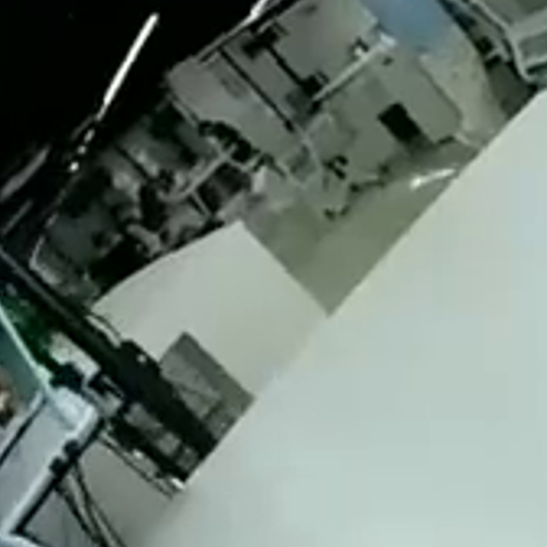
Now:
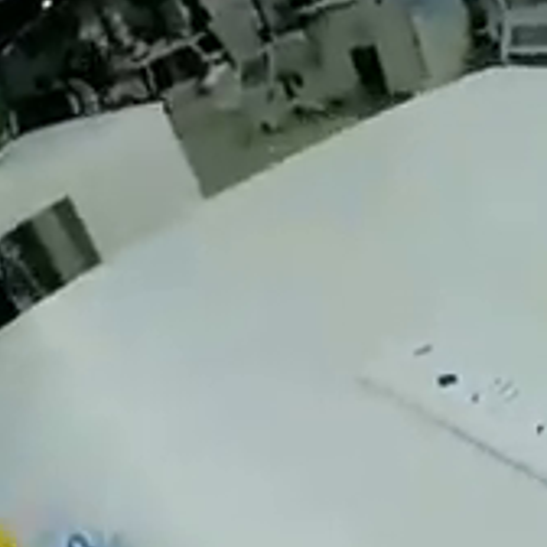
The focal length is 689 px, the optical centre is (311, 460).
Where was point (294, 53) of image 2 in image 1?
[329, 136]
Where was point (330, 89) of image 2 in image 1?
[376, 157]
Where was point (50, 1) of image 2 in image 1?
[76, 163]
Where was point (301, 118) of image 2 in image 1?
[358, 194]
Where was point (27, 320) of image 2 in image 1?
[226, 447]
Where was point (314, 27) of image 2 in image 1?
[333, 105]
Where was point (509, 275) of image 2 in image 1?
out of view
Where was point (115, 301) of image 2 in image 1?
[314, 395]
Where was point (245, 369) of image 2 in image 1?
[473, 406]
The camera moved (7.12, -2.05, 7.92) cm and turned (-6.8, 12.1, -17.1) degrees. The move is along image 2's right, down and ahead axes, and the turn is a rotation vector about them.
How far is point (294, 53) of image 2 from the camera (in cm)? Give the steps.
Same point in image 1: (329, 136)
Lens distortion: too large to triangulate
Estimated depth ≈ 426.0 cm
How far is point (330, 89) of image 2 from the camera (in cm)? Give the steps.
Same point in image 1: (376, 157)
Lens distortion: too large to triangulate
Estimated depth ≈ 425.2 cm
